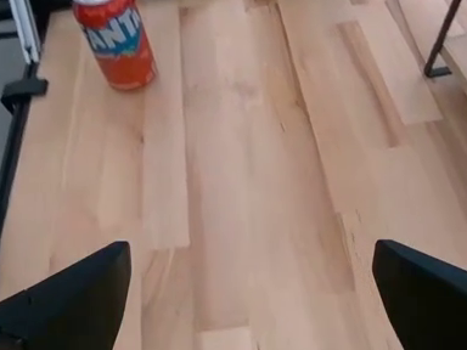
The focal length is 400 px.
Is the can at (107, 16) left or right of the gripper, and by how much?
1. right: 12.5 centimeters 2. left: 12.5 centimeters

2.

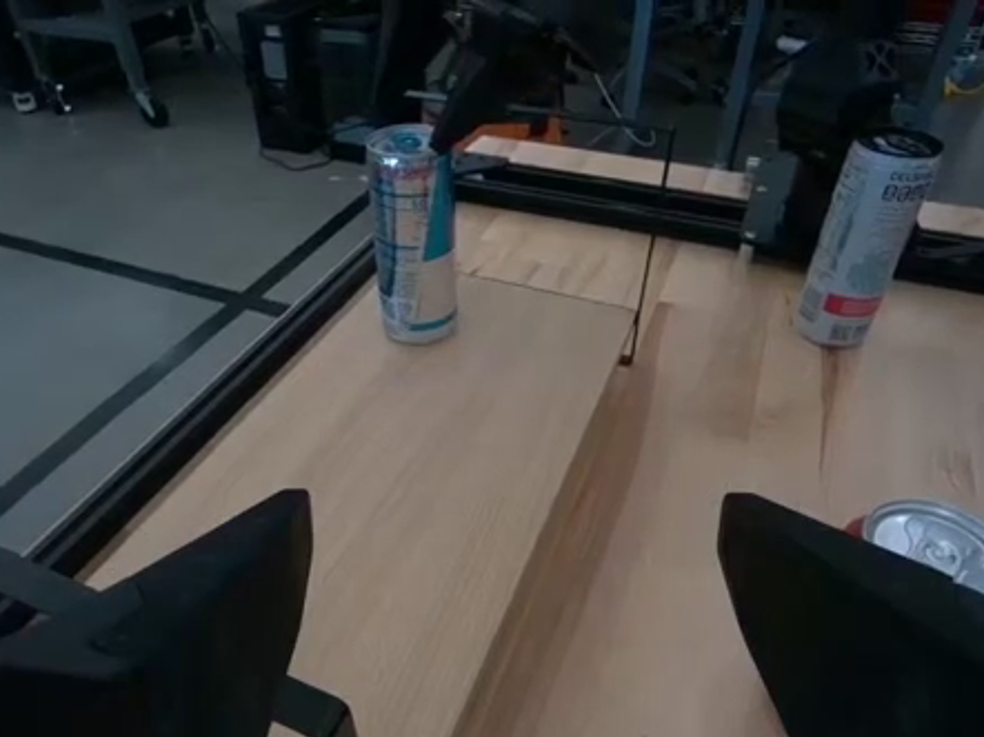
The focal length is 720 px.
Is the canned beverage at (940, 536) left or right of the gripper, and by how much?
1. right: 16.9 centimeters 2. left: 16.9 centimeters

1.

